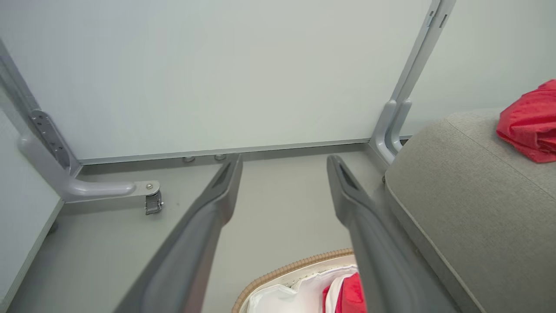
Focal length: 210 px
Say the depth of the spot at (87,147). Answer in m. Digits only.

0.58

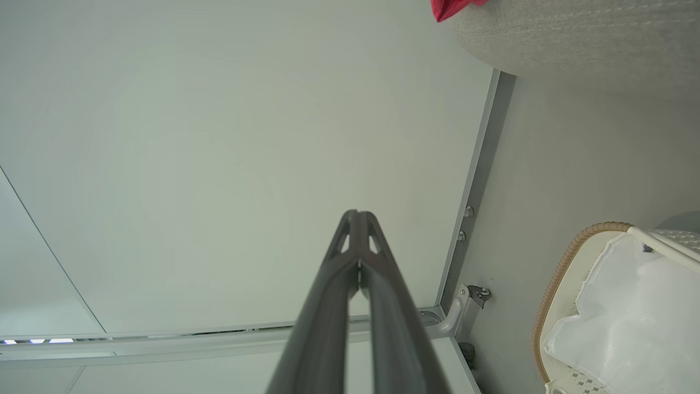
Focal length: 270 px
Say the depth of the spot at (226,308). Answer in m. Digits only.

0.92

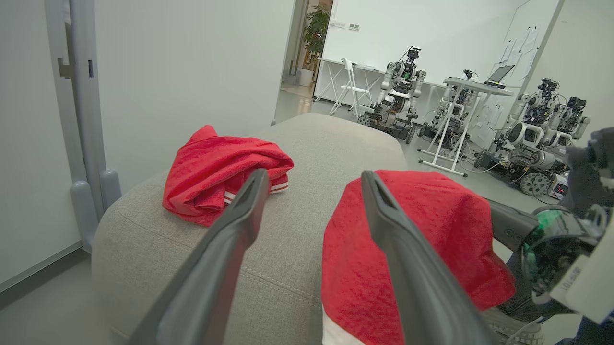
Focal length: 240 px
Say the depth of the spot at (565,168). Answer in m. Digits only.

1.74

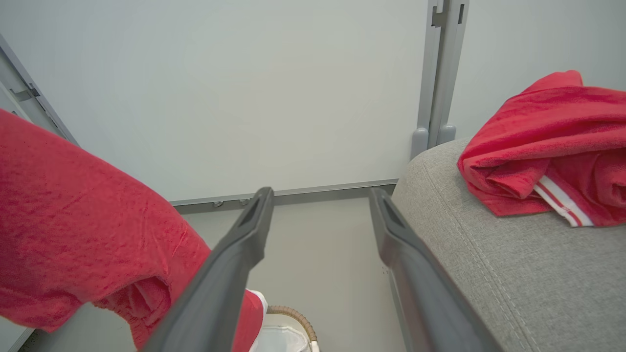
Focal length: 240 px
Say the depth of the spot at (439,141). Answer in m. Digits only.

0.64

